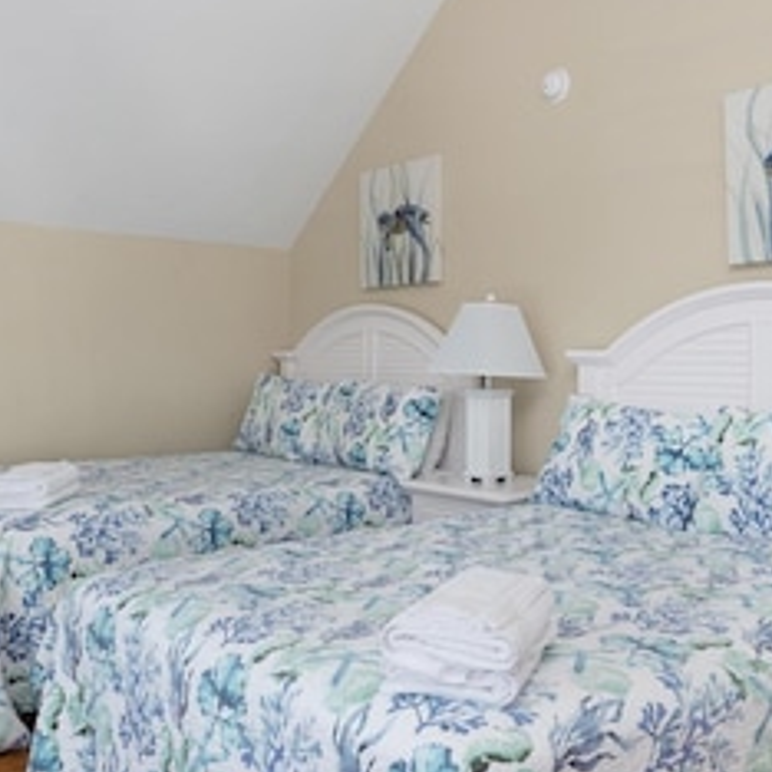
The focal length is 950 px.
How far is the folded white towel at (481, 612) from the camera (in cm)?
143.6
